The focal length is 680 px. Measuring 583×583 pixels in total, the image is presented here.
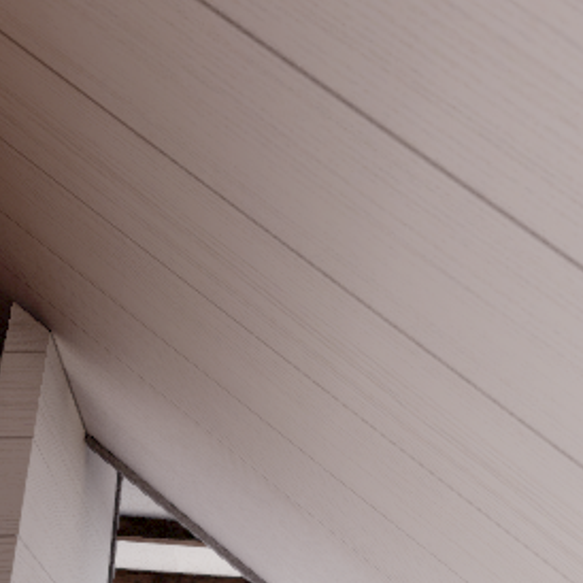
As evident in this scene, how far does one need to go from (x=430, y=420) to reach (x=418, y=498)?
0.71 feet

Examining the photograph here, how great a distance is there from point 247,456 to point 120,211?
56cm

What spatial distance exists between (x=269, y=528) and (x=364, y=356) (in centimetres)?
88

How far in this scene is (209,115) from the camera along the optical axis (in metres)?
0.81

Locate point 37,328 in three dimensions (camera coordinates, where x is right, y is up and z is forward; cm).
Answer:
(-59, -10, 175)

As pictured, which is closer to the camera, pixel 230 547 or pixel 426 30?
pixel 426 30

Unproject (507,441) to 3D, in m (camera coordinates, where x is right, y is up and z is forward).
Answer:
(0.26, -0.18, 0.78)

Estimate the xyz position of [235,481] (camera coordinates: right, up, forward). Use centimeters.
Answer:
(-12, -44, 155)

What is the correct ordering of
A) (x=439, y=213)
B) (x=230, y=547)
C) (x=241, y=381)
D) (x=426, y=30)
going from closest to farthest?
(x=426, y=30) < (x=439, y=213) < (x=241, y=381) < (x=230, y=547)

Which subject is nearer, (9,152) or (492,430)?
(492,430)

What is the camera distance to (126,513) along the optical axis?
373cm

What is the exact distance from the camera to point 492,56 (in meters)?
0.53

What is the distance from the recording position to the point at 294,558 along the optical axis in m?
1.62

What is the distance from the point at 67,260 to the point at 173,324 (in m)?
0.28

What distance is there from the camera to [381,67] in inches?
23.8

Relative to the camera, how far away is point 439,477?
93 centimetres

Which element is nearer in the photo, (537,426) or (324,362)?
(537,426)

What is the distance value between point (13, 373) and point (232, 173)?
1.05 m

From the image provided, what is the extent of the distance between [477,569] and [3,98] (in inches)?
40.3

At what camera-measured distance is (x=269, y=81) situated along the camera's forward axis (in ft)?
2.34

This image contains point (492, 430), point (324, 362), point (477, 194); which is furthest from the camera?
point (324, 362)

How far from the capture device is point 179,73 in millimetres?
806

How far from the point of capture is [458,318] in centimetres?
72
